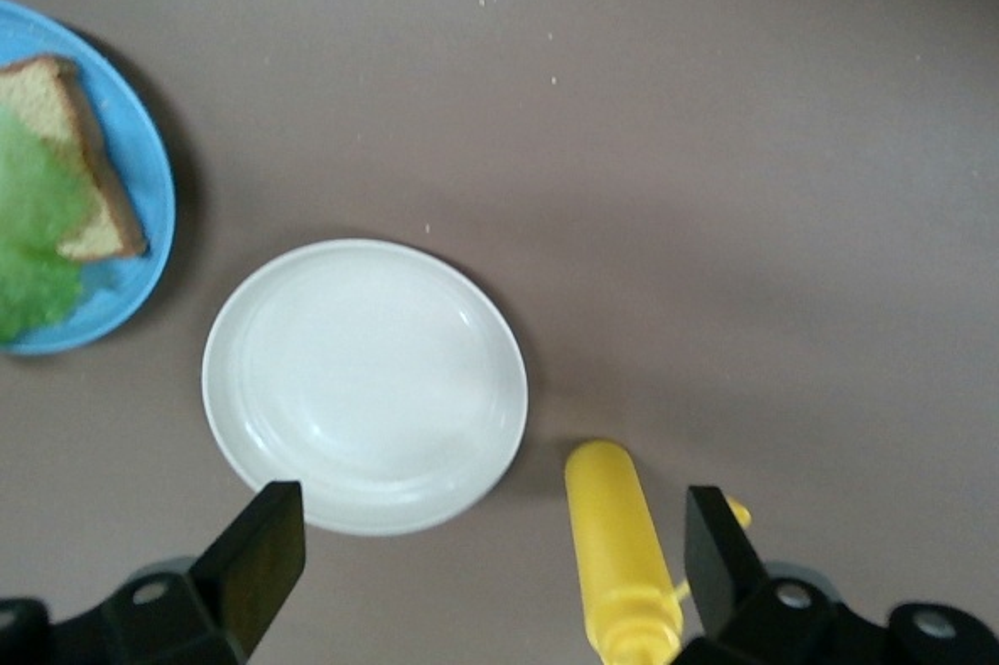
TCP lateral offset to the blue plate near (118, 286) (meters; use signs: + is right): -0.24
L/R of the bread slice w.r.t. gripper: left
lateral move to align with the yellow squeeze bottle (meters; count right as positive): 0.05
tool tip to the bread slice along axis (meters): 0.20
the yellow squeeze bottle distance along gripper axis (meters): 0.14
